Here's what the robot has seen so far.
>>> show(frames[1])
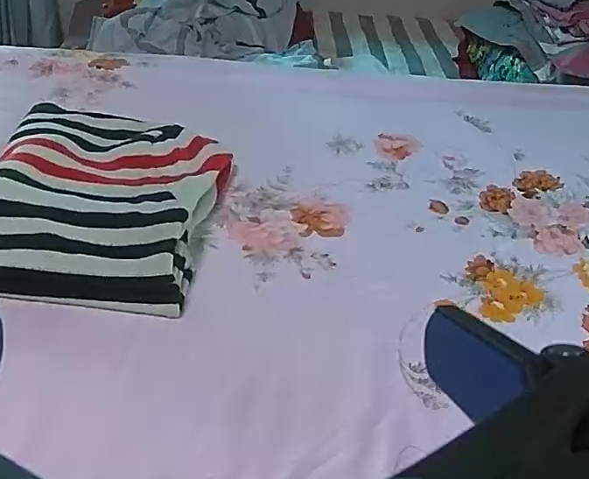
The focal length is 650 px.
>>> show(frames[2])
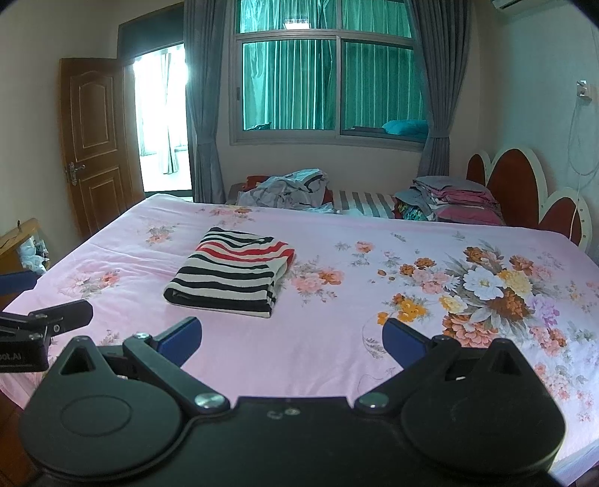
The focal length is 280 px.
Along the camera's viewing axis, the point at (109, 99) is 1854 mm out.
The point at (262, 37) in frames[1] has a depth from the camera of 1754 mm.
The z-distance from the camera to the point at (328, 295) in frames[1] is 545 mm.
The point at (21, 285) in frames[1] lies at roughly 505 mm from the camera.
